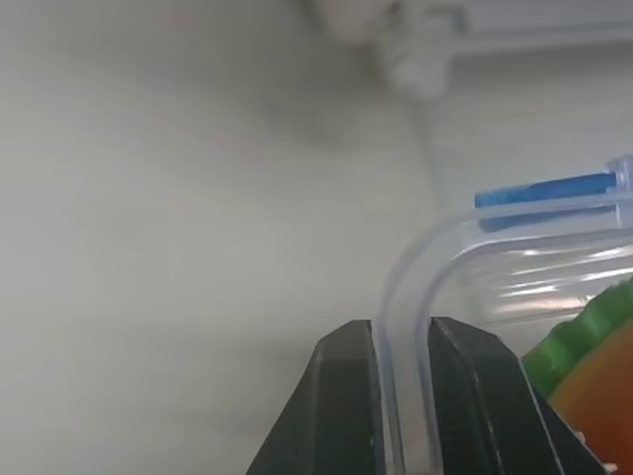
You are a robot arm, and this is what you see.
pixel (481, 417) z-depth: 6.7 centimetres
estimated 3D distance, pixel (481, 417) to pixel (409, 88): 15.5 centimetres
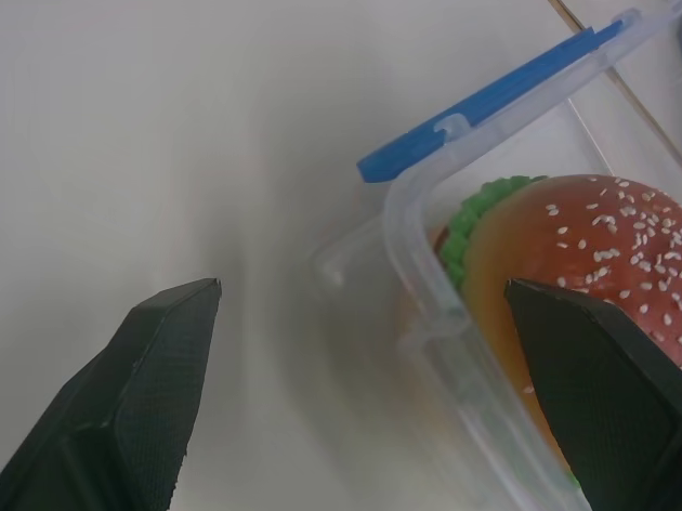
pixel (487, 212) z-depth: 13.2 centimetres
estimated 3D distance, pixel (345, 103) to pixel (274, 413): 11.5 centimetres
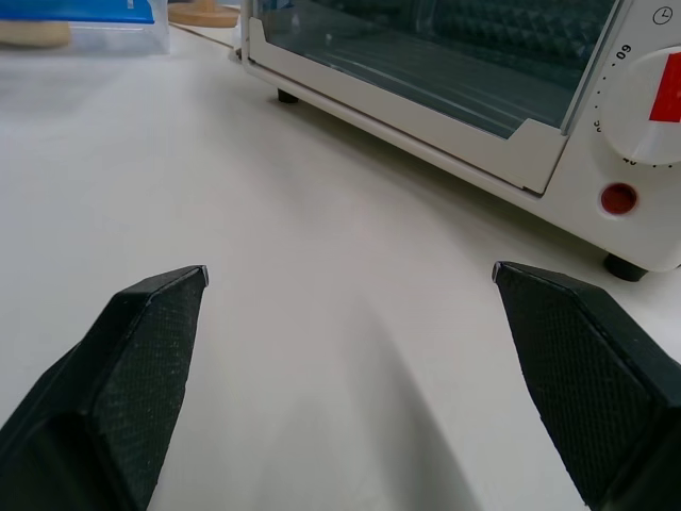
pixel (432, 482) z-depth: 11.0 centimetres
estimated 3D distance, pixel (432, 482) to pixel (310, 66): 26.5 centimetres
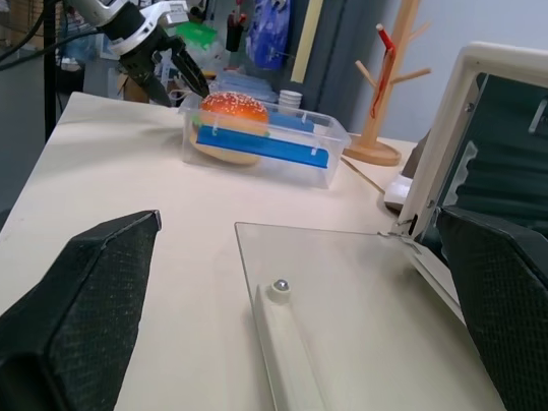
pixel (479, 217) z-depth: 8.7 centimetres
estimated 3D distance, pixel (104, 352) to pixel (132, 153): 42.8 centimetres
